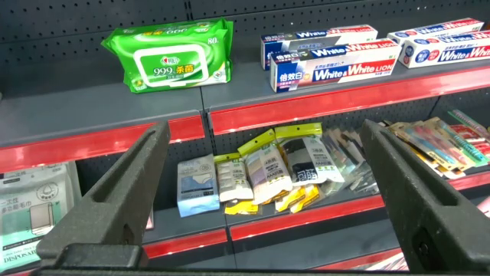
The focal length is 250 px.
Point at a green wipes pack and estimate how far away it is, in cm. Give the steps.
Position in the image: (172, 54)
Endpoints: (120, 61), (229, 50)
Apparent span = √((229 − 120)² + (61 − 50)²) = 110 px
Actual span ≈ 18.4 cm
Distance = focal length × actual span / apparent span = 250 × 18.4 / 110 = 41.8 cm
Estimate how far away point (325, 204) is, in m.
0.710
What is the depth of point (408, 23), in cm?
62.4
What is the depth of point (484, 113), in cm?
94.5
